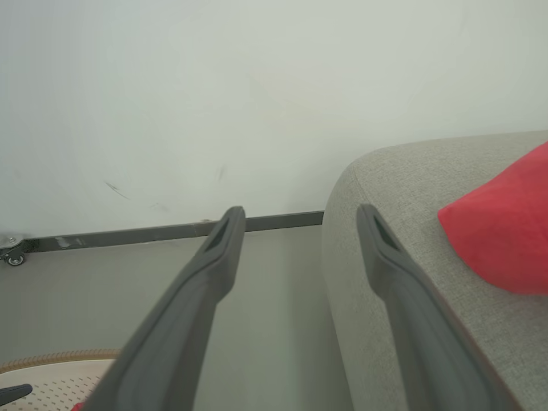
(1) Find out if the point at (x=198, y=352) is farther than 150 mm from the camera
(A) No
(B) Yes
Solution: A
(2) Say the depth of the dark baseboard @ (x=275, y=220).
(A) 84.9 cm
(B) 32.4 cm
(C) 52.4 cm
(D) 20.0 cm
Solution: A
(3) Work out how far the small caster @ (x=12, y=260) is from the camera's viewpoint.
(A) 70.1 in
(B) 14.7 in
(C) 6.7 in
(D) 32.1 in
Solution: D
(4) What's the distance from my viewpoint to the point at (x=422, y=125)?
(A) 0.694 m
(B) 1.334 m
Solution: A
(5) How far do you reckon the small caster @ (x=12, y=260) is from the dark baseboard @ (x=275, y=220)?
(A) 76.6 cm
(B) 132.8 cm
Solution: A
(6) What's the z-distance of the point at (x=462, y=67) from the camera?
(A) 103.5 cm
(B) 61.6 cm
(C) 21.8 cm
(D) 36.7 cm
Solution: B
